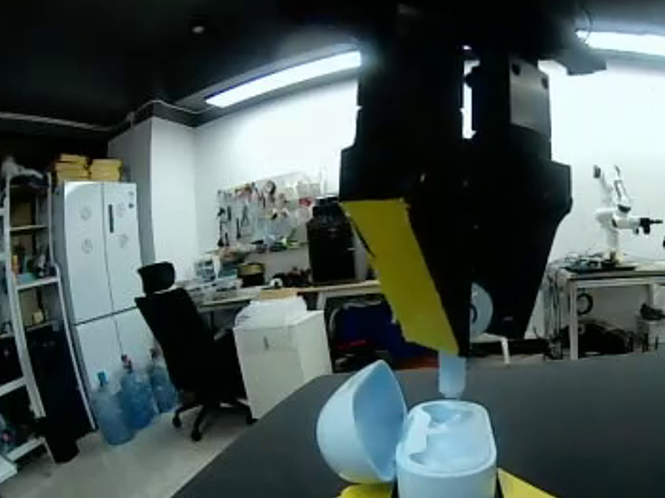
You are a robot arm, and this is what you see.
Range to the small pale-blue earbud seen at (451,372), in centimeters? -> 9.8 centimeters.
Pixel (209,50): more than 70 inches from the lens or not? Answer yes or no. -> Yes.
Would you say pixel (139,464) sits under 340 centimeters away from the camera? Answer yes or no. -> Yes.
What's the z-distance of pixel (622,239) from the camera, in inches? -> 89.1 inches.
